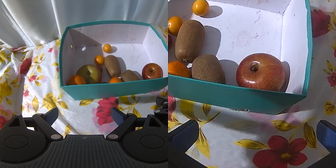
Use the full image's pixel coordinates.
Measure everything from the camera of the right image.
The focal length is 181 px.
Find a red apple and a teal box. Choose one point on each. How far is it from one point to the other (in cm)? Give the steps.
Red apple: pixel (260, 71), depth ≈ 23.8 cm
Teal box: pixel (206, 88), depth ≈ 17.8 cm
Offset in the image plane ≈ 5.9 cm
Depth offset = 23.8 − 17.8 = 6.0 cm
Straight-line distance = √(offset in the image plane² + depth offset²) = √(5.9² + 6.0²) = 8.4 cm
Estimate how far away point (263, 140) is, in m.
0.255
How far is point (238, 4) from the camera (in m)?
0.335
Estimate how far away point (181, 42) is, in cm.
25.5
